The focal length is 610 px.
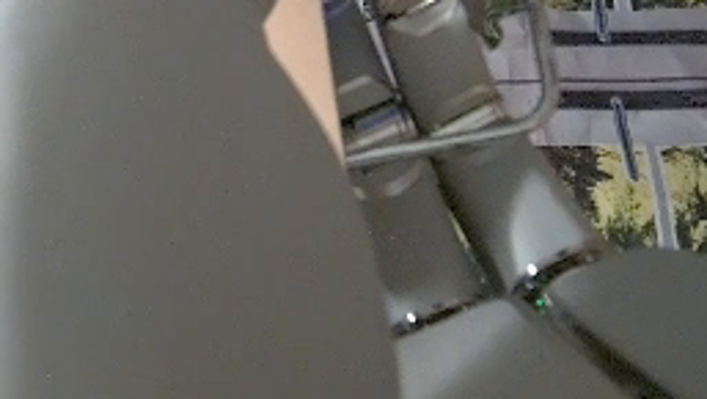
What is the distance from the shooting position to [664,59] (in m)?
0.505

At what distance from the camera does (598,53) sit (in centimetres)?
50.0

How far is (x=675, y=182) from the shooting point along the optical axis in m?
0.479

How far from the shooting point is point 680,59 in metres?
0.506
